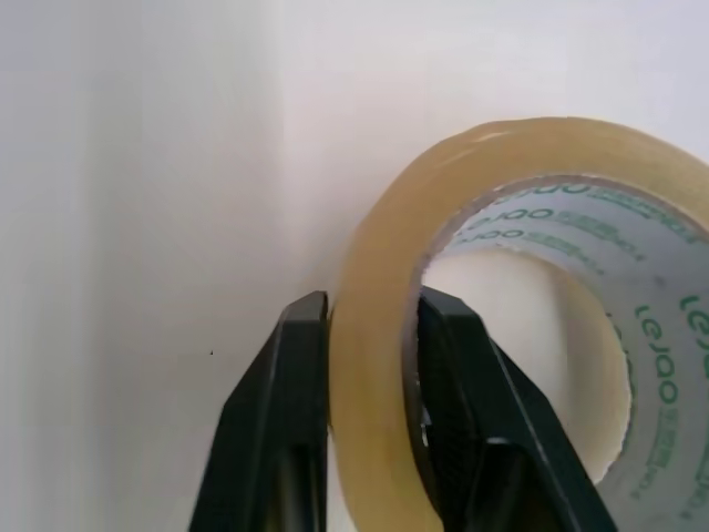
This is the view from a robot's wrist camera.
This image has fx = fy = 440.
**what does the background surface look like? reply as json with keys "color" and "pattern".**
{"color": "whitish", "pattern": "plain"}

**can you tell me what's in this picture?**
a black two-fingered gripper is holding a roll of yellowish tape by its rim, with a plain whitish surface behind it.

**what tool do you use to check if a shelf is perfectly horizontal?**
a spirit level

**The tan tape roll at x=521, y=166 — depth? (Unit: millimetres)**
78 millimetres

